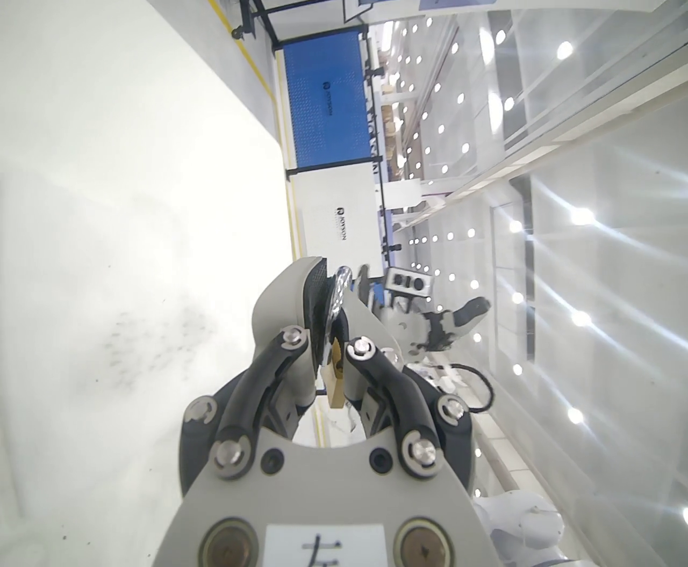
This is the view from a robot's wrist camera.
Give me the depth of point column 559, row 164. Answer in feet. Roughly is fine. Say it as you would aloud.
=> thirteen feet
From where the camera sits, does point column 192, row 12 lie nearer than point column 570, row 336? True or false?
=> true
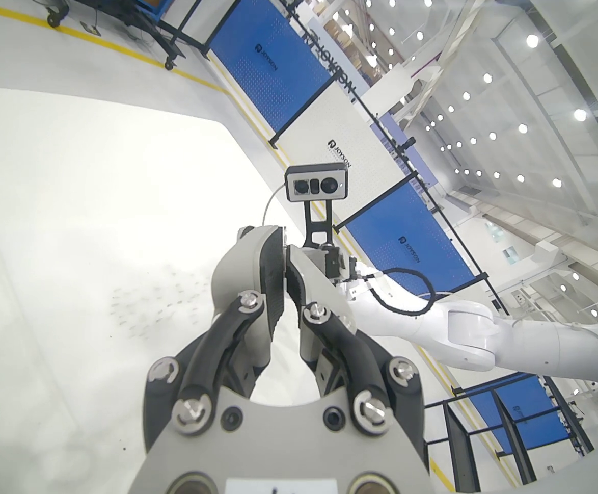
Give me the depth of point column 426, row 218. Answer in feet. Roughly is fine. Say it as you would aloud.
=> ten feet
From where the camera sits, does point column 510, row 131 lie nearer than point column 531, row 426? True or false?
=> false
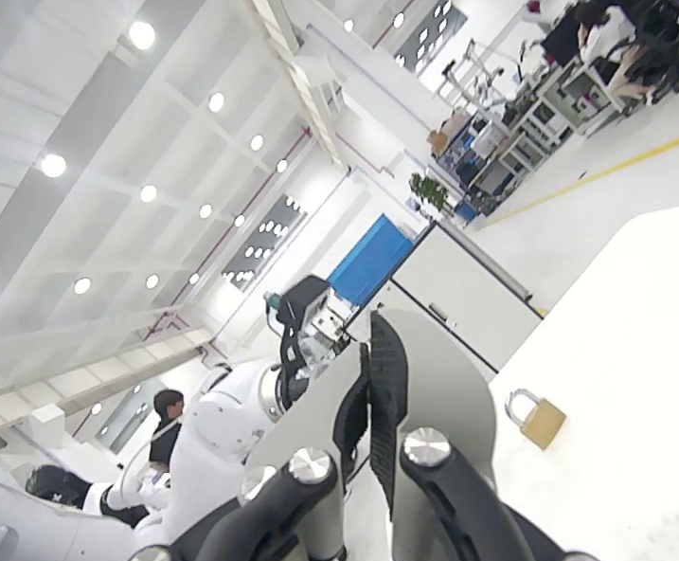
Give me the depth of point column 171, row 347. Answer in feet. Roughly is fine. Say it as you would aloud.
=> twenty-one feet
From where the camera sits, does point column 435, row 264 lie nearer than point column 15, row 265? True or false?
=> true
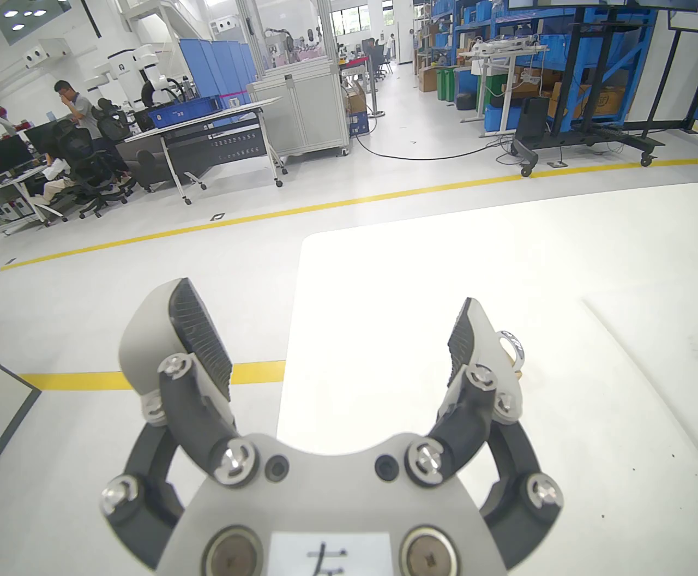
Give me the depth of point column 88, row 46. Answer in feet. Roughly is fine. Say it as you would aloud.
=> thirteen feet
From where the camera sits, does point column 443, row 277 lie nearer than point column 391, row 95? True or false?
=> true
